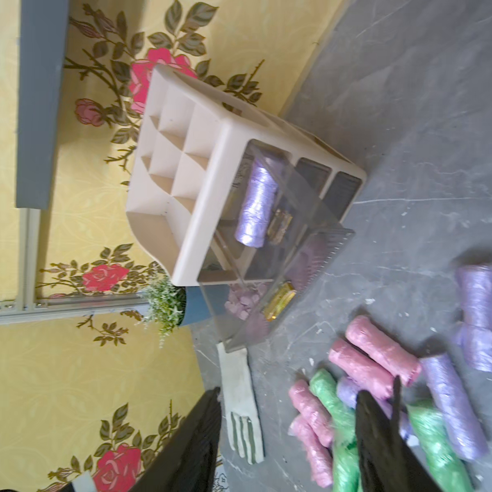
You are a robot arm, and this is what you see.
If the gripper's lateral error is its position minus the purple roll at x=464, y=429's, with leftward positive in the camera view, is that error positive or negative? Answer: Positive.
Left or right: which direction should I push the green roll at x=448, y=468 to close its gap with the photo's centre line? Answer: Left.
